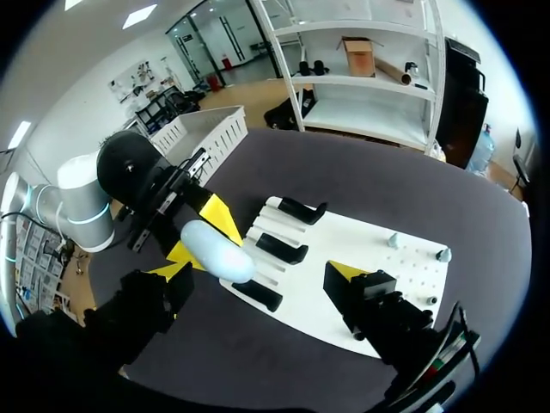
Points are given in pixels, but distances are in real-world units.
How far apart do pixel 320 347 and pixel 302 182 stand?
0.247 m

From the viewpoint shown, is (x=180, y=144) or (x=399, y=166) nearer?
(x=399, y=166)

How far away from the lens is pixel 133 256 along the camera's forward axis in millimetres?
325

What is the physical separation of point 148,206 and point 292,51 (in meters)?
2.966

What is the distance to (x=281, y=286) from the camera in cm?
20.7

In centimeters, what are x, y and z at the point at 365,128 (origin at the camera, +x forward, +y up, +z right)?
(117.4, 55.9, 78.6)

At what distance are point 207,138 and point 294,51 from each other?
2747 millimetres

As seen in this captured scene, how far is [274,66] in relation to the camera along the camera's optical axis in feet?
9.150

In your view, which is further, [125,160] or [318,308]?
[318,308]

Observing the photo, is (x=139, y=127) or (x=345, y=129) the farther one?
(x=139, y=127)

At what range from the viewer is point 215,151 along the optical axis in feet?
1.249

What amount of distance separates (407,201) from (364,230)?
93 mm

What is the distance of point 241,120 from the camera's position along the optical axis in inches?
16.66

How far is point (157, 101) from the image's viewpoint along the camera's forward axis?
2.727 meters

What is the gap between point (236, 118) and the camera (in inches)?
15.76

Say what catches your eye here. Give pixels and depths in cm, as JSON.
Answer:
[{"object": "case", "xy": [216, 249], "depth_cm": 10.3}]

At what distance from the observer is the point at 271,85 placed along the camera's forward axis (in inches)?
108.98

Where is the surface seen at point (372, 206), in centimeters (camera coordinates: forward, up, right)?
(23.1, -0.9, 15.7)
